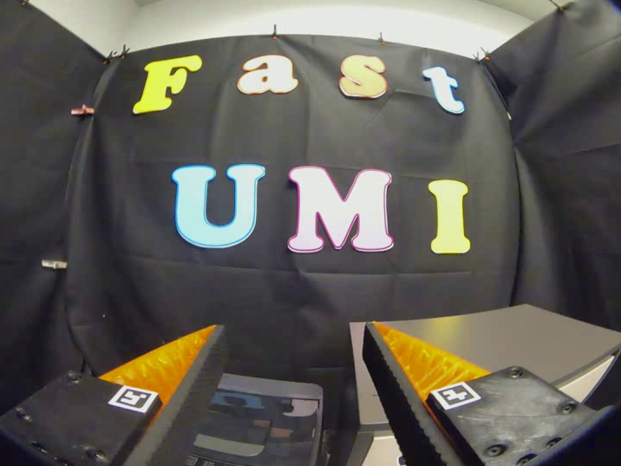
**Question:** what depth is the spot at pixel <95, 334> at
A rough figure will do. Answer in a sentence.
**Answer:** The z-distance from the camera to the spot at pixel <95, 334> is 74 cm.

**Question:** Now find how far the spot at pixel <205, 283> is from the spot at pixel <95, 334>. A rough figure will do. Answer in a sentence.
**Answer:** The direct distance between the spot at pixel <95, 334> and the spot at pixel <205, 283> works out to 52 cm.

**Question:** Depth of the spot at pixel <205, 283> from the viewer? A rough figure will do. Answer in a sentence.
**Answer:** The depth of the spot at pixel <205, 283> is 79 cm.

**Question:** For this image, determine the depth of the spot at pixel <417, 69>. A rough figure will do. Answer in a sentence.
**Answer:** The camera is separated from the spot at pixel <417, 69> by 90 cm.

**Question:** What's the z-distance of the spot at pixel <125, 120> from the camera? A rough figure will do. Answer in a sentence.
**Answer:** The range from the camera to the spot at pixel <125, 120> is 83 cm.

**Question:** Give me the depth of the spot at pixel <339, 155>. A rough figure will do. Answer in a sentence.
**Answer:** Along the camera's viewing axis, the spot at pixel <339, 155> is 85 cm out.

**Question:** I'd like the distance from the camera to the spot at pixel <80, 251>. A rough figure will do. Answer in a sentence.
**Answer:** From the lens, the spot at pixel <80, 251> is about 75 cm away.

